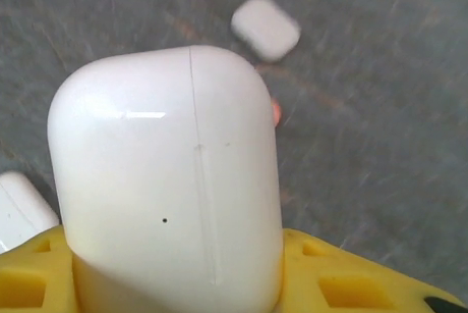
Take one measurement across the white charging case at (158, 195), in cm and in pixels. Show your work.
Actual size: about 4.3 cm
Edges: (60, 206), (277, 182)
Apparent size = sqrt((277 - 60)^2 + (206 - 182)^2) = 218 px
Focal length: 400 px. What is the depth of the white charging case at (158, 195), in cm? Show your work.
Distance = focal length * actual size / apparent size = 400 * 4.3 / 218 = 7.9 cm
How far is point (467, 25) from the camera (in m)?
0.415
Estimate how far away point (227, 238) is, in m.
0.072
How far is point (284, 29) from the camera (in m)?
0.354
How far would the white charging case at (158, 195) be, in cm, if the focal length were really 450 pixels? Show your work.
Distance = focal length * actual size / apparent size = 450 * 4.3 / 218 = 8.9 cm
